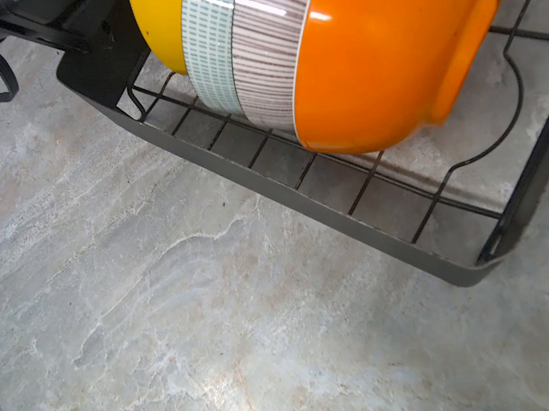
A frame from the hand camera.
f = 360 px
The orange bowl at (378, 36) and the point at (355, 110) sit about 27 millimeters from each other.
Looking at the point at (436, 356) and the point at (355, 110), the one further back is the point at (436, 356).
The point at (371, 200) and the point at (436, 356) sit about 89 millimeters from each other.
The orange bowl at (378, 36) lies at roughly 139 millimeters from the camera.
